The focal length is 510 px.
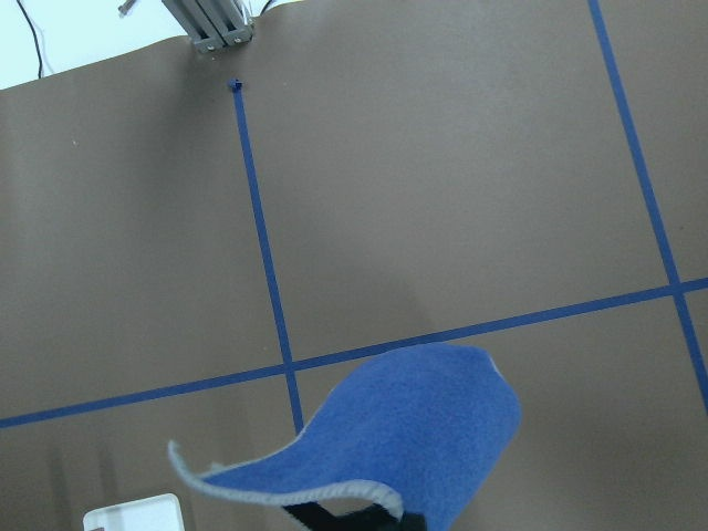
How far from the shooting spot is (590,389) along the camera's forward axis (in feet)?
1.630

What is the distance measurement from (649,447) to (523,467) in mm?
119

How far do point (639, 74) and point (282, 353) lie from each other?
47.3cm

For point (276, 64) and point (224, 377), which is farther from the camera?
point (276, 64)

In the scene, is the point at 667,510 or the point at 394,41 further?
the point at 394,41

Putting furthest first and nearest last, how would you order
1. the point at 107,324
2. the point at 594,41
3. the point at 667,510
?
the point at 107,324
the point at 594,41
the point at 667,510

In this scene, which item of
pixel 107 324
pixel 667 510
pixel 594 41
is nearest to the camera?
pixel 667 510

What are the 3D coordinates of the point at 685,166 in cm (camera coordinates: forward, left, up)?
(51.1, -33.0, 9.8)

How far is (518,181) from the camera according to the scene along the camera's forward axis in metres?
0.532

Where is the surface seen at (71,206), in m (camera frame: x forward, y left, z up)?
(0.602, 0.334, 0.068)

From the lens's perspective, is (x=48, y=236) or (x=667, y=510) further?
(x=48, y=236)

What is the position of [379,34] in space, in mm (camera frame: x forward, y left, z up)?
(574, -28, 257)

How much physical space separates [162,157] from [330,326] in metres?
0.279

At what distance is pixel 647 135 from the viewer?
1.705 feet

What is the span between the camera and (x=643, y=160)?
0.517 m

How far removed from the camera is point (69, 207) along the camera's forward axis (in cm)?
60.2

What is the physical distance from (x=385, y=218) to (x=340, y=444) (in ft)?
1.120

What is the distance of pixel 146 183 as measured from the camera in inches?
23.30

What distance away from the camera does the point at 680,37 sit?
527 millimetres

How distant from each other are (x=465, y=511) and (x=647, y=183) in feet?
1.225

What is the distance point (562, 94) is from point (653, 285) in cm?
21.6

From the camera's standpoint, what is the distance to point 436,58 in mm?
562

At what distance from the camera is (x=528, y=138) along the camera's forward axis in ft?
1.760
